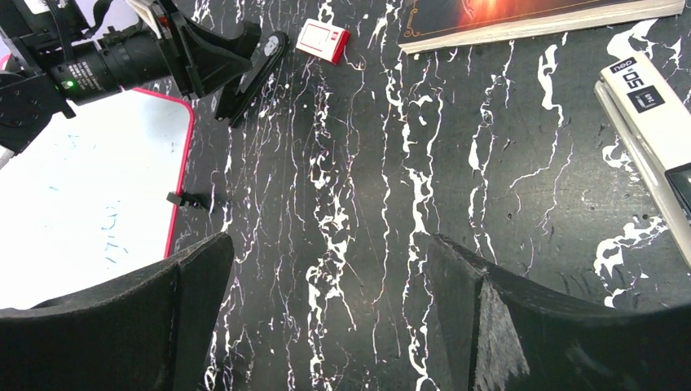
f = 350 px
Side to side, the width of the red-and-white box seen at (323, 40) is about 3.8 cm.
